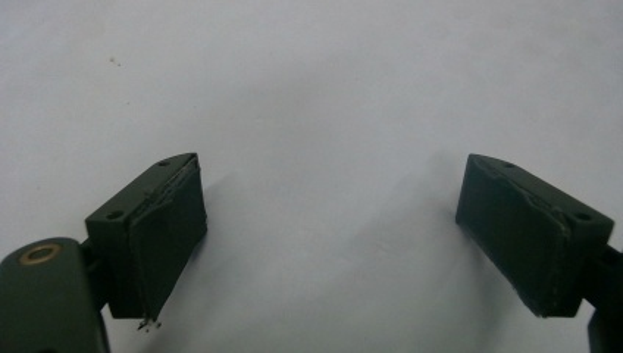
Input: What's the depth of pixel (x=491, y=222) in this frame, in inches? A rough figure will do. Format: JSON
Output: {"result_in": 3}
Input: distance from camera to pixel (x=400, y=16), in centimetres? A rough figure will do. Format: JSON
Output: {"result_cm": 14}
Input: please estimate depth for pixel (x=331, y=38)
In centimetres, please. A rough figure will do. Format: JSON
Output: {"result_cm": 13}
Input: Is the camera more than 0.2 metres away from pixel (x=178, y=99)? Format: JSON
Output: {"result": false}
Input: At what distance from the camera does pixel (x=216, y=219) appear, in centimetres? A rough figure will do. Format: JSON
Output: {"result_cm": 10}
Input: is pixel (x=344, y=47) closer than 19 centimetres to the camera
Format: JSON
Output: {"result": true}
